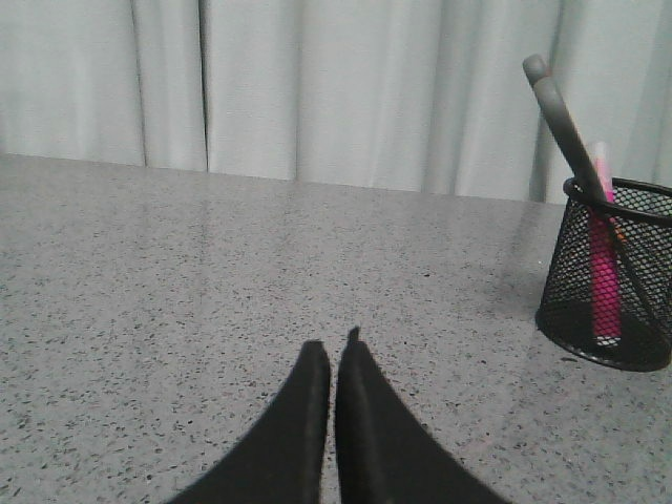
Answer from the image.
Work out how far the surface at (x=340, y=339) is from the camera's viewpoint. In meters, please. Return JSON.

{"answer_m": 0.311}

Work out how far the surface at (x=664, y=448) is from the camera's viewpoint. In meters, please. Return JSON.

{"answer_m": 0.252}

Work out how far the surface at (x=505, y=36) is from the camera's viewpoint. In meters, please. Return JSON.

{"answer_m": 0.570}

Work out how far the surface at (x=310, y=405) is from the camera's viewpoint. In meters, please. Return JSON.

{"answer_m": 0.085}

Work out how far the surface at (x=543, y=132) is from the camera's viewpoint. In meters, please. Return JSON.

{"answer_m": 0.645}

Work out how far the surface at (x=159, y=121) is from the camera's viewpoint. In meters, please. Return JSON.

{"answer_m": 0.601}

